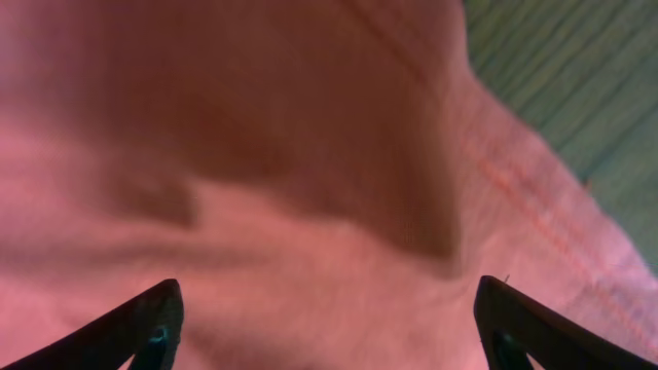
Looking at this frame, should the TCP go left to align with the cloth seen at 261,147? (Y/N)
Y

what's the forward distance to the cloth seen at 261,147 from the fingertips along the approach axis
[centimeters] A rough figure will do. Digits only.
3

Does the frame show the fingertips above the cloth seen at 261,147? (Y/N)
N

